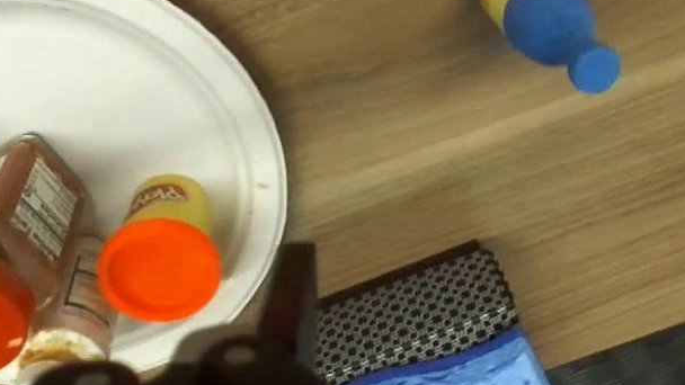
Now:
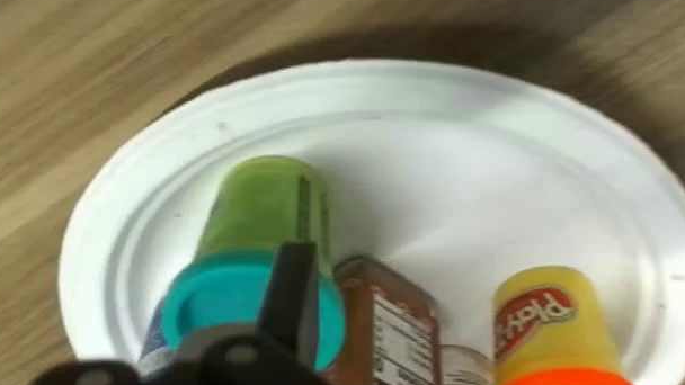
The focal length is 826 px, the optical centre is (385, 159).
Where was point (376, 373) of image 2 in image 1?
[19, 194]
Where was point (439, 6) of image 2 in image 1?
out of view
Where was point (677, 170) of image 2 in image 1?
[273, 111]
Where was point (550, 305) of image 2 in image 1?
[169, 192]
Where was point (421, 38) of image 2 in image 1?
out of view
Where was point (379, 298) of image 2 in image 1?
[40, 162]
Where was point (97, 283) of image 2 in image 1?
out of view
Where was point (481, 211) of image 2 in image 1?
[131, 114]
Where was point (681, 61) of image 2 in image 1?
[279, 29]
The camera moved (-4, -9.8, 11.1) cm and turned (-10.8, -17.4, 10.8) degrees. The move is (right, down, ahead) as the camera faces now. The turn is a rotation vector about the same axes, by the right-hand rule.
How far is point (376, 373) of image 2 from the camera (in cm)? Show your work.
Same point in image 1: (19, 194)
Lens distortion: small
With the camera's turn undone = (19, 194) rotated by (10.8, 17.4, -10.8) degrees = (287, 81)
Parallax in y = 81 − 373 = -292 px
Pixels from centre = 81 − 159 = -78 px
Depth = (focal length × move down − pixels from centre × move ahead) ÷ parallax = (826 × (-9.8) − (-78) × 11.1) ÷ (-292) = (-8094.8 − (-865.8)) ÷ (-292) = -7229 ÷ (-292) = 24.8 cm
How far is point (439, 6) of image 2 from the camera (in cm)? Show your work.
Same point in image 1: out of view, so can't triangulate
Estimated depth ≈ 22.9 cm
